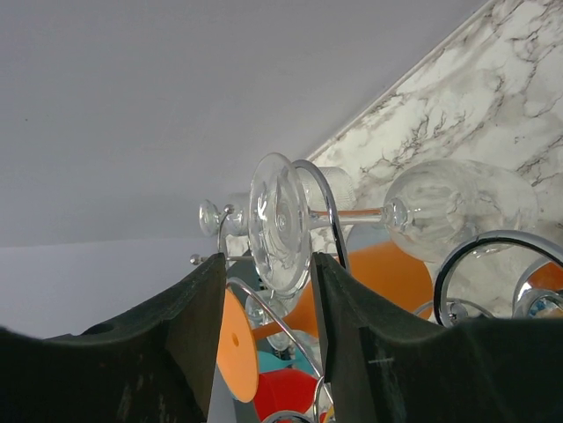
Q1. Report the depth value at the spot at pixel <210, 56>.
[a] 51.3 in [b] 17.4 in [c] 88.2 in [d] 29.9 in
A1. b

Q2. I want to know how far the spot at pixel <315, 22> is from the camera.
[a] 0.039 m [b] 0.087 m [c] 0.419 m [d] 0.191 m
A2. c

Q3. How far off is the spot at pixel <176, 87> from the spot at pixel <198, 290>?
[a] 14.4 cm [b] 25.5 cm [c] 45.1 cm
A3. c

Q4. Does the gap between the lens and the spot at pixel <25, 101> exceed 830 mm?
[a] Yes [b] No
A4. b

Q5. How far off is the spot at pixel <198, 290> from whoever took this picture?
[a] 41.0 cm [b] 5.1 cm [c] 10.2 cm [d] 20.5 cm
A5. c

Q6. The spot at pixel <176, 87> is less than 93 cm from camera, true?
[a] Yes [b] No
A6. a

